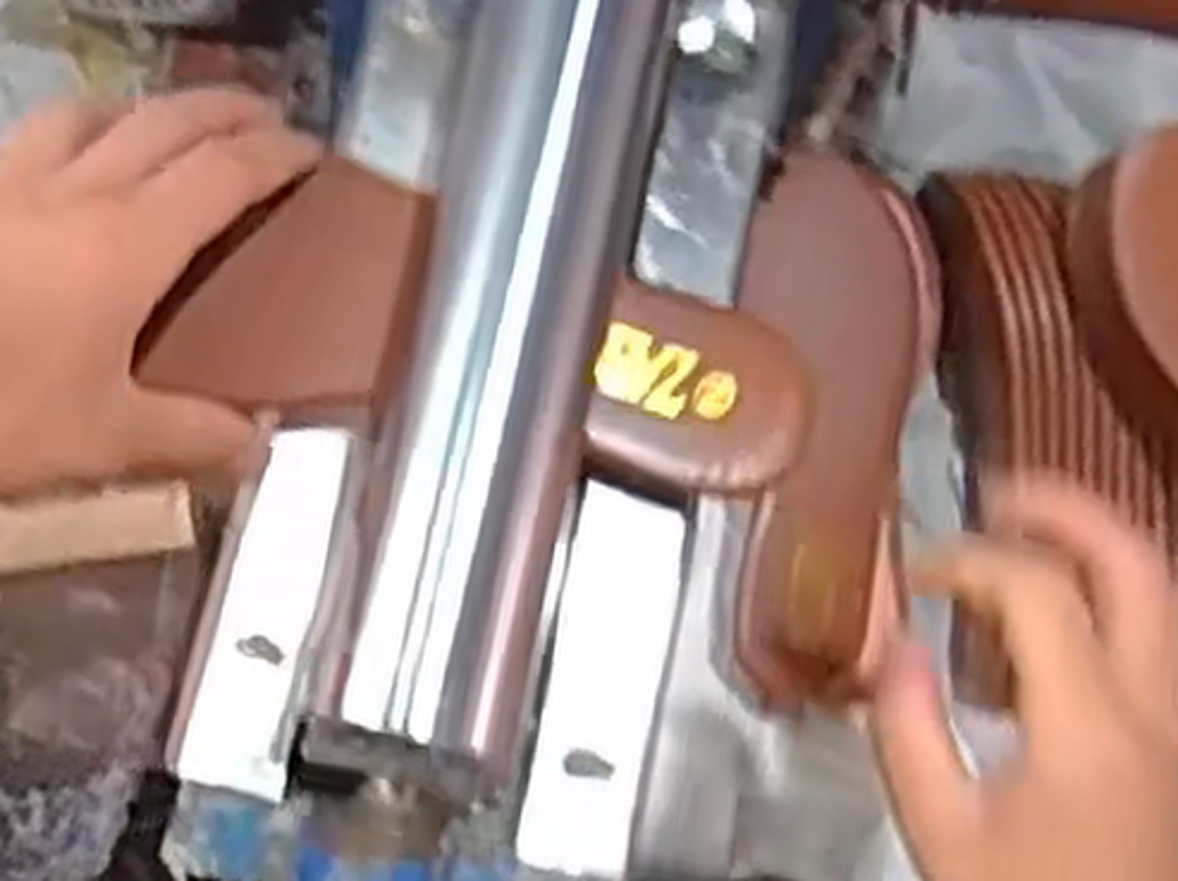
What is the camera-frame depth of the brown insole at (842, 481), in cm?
73.4
